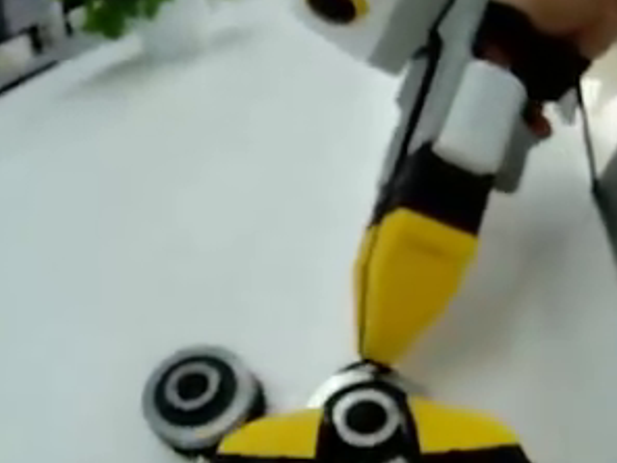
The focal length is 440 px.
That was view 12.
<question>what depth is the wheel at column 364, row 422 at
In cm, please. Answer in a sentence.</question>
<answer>Relative to the camera, the wheel at column 364, row 422 sits at a depth of 12.1 centimeters.</answer>
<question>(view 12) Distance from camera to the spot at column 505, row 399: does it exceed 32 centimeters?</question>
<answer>No.</answer>
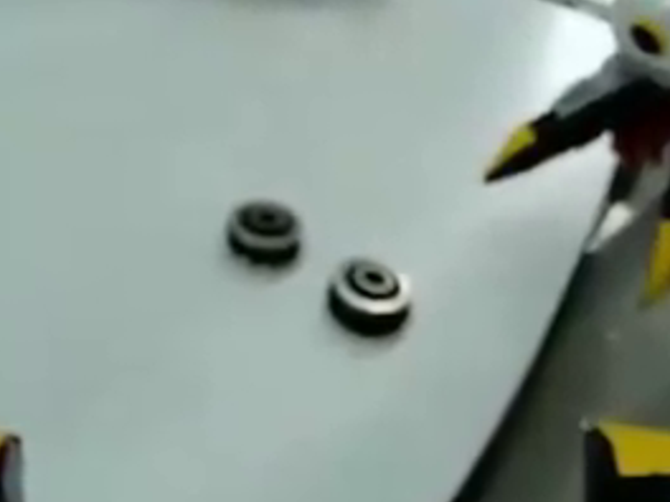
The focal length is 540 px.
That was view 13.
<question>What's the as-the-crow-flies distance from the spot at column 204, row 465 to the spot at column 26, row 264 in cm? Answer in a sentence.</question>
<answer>The distance of the spot at column 204, row 465 from the spot at column 26, row 264 is about 14.8 centimeters.</answer>
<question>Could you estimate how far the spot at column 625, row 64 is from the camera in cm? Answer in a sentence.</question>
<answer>Looking through the camera, the spot at column 625, row 64 is about 29.7 centimeters away.</answer>
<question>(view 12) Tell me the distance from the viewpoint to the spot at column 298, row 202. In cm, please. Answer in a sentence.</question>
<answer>From the look of it, the spot at column 298, row 202 is 26.8 centimeters from the camera.</answer>
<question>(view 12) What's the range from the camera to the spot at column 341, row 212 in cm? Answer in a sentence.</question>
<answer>The picture puts the spot at column 341, row 212 at a depth of 25.1 centimeters.</answer>
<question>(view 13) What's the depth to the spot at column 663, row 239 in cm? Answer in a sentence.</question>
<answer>The camera depth at the spot at column 663, row 239 is 25.3 centimeters.</answer>
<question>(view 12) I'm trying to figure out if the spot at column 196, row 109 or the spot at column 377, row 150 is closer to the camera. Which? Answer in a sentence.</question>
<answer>Of the spot at column 196, row 109 and the spot at column 377, row 150, the one in front from the camera's view is the spot at column 377, row 150.</answer>
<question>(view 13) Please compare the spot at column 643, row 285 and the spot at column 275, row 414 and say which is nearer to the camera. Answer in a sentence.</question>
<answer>Checking the spot at column 643, row 285 against the spot at column 275, row 414, the one with less depth is the spot at column 275, row 414.</answer>
